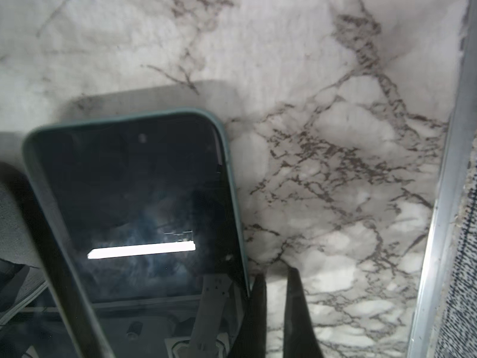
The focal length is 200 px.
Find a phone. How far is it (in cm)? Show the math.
Position in the image: (131, 179)
Endpoints: (62, 252), (240, 226)
Apparent span = √((240 − 62)² + (252 − 226)²) = 180 px
Physical span ≈ 7.6 cm
Distance from the camera = focal length × physical span ÷ apparent span = 200 × 7.6 ÷ 180 = 8.4 cm
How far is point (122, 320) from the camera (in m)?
0.097
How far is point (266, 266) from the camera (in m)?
0.098
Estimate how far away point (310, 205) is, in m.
0.091
